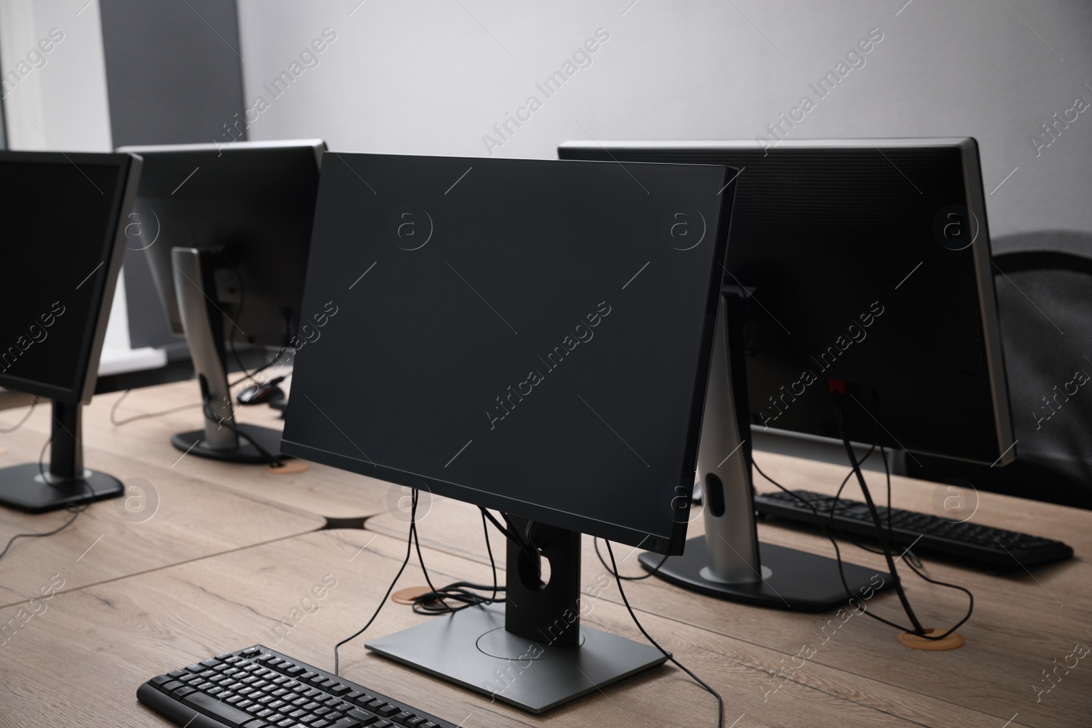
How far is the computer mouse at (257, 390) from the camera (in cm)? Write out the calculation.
Opposite edges: (236, 398), (280, 388)
Actual span ≈ 11.1 cm
Span in the image = √((280 − 236)² + (398 − 388)²) = 45 px
Focal length ≈ 930 px
Depth = focal length × actual span / span in the image = 930 × 11.1 / 45 = 229.4 cm
